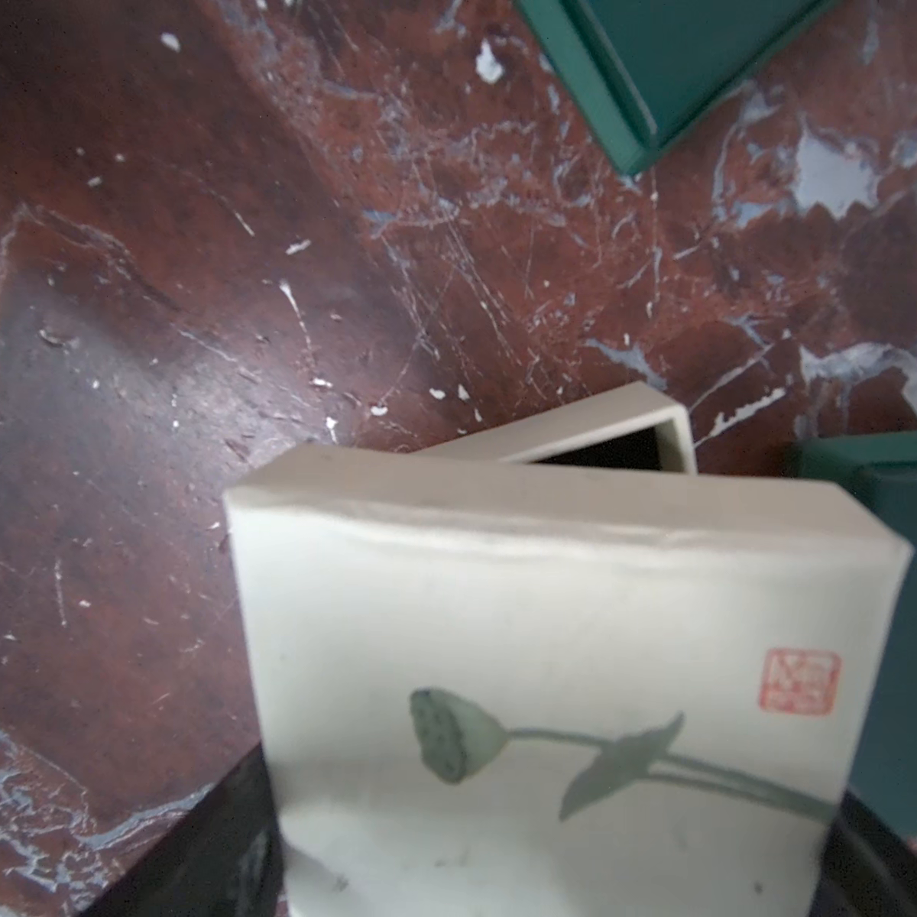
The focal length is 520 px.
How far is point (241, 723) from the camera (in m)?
0.147
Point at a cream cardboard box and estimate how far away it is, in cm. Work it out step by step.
Pixel: (563, 663)
Opposite edges: (254, 681), (873, 681)
Span in the image = 873 - 254 = 619 px
True span ~ 8.6 cm
Depth = focal length * true span / span in the image = 520 * 8.6 / 619 = 7.2 cm
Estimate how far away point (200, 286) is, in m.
0.117
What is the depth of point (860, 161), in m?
0.114
